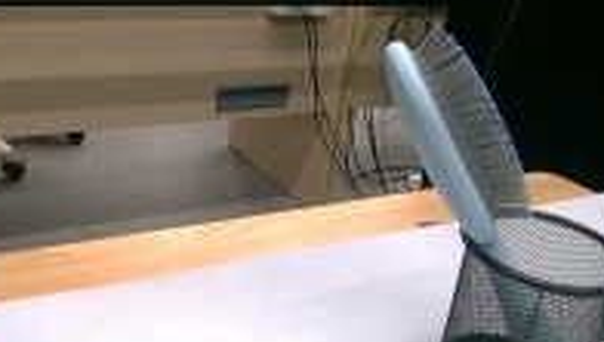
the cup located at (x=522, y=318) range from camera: 36.4cm.
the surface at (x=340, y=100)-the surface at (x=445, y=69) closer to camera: The surface at (x=445, y=69).
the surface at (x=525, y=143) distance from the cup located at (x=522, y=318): 138.7cm.
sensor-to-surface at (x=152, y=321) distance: 42.6cm.
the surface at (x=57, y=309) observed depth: 42.0cm.
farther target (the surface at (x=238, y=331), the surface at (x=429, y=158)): The surface at (x=238, y=331).
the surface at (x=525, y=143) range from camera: 168.0cm.
